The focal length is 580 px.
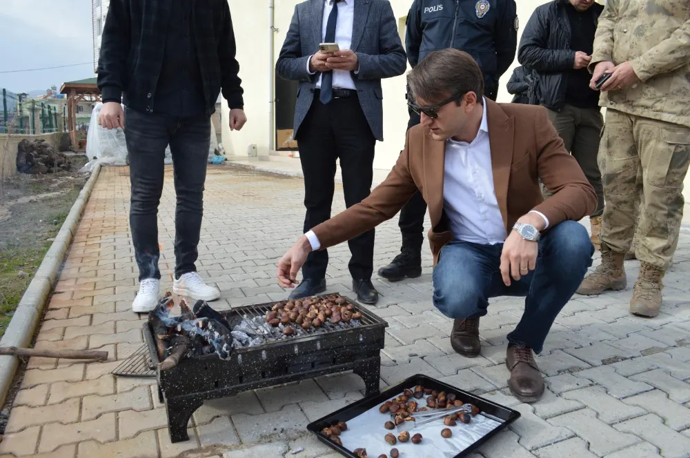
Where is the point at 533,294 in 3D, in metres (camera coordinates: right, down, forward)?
(0.97, 0.34, 2.97)

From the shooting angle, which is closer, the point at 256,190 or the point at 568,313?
the point at 568,313

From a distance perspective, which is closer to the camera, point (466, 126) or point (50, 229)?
point (466, 126)

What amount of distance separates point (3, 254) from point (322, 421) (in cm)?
513

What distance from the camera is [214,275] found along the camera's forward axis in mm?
5070

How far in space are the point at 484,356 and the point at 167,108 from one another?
2.64 metres

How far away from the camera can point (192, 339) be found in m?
2.48

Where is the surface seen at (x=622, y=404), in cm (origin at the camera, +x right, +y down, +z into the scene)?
(135, 85, 280)

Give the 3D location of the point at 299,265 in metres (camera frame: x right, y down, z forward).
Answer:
(-0.21, 0.17, 2.69)

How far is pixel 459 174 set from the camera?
2996 mm

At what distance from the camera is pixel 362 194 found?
4.28 metres

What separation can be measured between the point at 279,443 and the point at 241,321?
69cm

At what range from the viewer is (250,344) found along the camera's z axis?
8.51 ft

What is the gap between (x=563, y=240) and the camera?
2770 millimetres

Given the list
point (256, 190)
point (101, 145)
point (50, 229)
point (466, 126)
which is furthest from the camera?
point (101, 145)

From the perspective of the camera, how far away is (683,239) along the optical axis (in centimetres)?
642

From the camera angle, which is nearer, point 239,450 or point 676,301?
point 239,450

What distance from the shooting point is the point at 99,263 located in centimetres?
548

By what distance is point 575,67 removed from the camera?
4770mm

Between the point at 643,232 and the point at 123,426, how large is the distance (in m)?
3.65

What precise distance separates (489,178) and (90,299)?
313 centimetres

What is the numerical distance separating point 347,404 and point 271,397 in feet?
1.25

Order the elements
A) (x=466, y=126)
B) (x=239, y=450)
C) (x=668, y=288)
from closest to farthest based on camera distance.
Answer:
(x=239, y=450) → (x=466, y=126) → (x=668, y=288)
